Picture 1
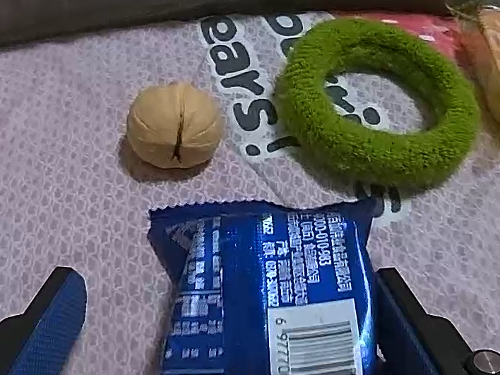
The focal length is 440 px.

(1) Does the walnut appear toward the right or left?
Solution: left
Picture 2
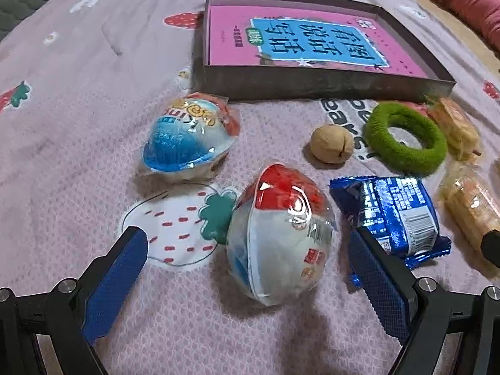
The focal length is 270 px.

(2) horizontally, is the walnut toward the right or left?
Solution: right
